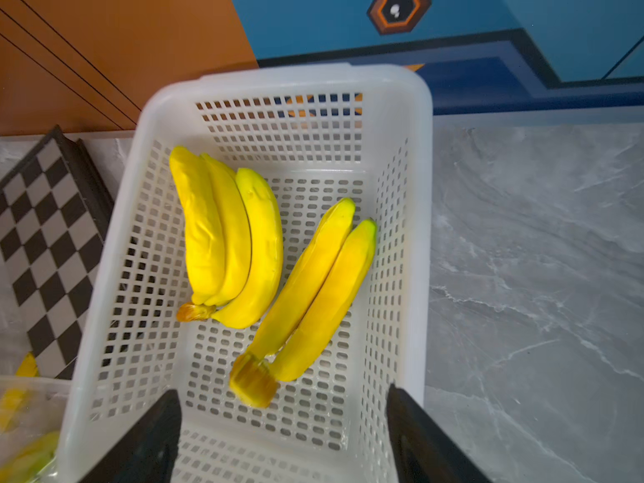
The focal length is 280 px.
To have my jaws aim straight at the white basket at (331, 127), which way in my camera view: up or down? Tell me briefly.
Looks like up.
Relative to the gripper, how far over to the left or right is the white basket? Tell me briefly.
For the white basket: 0.043 meters to the right.
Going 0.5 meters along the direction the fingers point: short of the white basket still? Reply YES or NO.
NO
